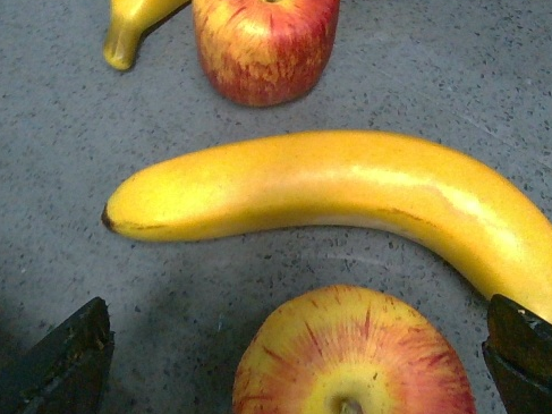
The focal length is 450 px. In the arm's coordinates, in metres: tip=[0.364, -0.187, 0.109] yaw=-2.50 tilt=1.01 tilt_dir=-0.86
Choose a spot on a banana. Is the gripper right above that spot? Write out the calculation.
Banana: pixel (409, 186)
Going straight down, the gripper lands at: (290, 330)
Offset right in the image: about 0.046 m
Offset up in the image: about 0.059 m
Image right, in the arm's axes = (cos(yaw), sin(yaw)) = (cos(-2.50), sin(-2.50)) = (-0.801, -0.598)
Image up, in the arm's axes = (-sin(yaw), cos(yaw)) = (0.598, -0.801)
Move = offset right * image right + offset up * image up = 0.046 * (-0.801, -0.598) + 0.059 * (0.598, -0.801) = (-0.002, -0.075) m
Goal = tip + move = (0.364, -0.187) + (-0.002, -0.075) = (0.362, -0.262) m
Distance to move = sqrt((-0.002)^2 + (-0.075)^2) = 0.075 m
Lined up (within 0.02 m)? 0.075 >= 0.02, so no
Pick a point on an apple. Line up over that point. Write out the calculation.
Apple: pixel (348, 382)
Going straight down, the gripper lands at: (290, 330)
Offset right in the image: about 0.015 m
Offset up in the image: about -0.014 m
Image right, in the arm's axes = (cos(yaw), sin(yaw)) = (cos(-2.50), sin(-2.50)) = (-0.801, -0.598)
Image up, in the arm's axes = (-sin(yaw), cos(yaw)) = (0.598, -0.801)
Move = offset right * image right + offset up * image up = 0.015 * (-0.801, -0.598) + (-0.014) * (0.598, -0.801) = (-0.020, 0.002) m
Goal = tip + move = (0.364, -0.187) + (-0.020, 0.002) = (0.344, -0.185) m
Distance to move = sqrt((-0.020)^2 + 0.002^2) = 0.02010 m
Lined up before the move (within 0.02 m)? 0.02010 >= 0.02, so no
